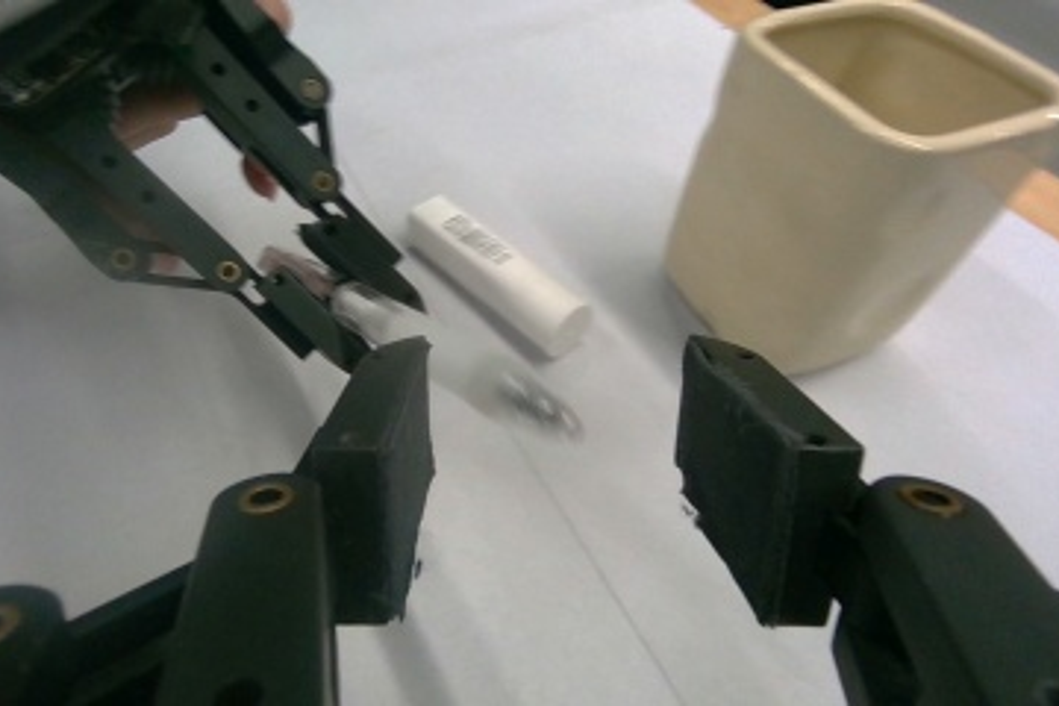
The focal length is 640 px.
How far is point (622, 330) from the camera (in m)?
0.26
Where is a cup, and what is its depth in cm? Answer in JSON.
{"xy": [878, 177], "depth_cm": 17.1}
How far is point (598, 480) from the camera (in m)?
0.22
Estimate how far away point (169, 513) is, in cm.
20.0
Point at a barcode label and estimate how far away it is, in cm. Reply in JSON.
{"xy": [478, 239], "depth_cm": 25.9}
